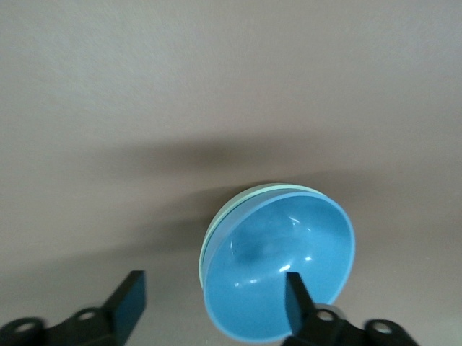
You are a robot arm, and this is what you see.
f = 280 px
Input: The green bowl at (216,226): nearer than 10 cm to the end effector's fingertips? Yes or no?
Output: Yes
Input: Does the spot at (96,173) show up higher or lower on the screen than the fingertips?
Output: Higher
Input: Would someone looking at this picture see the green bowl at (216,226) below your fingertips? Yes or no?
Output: No
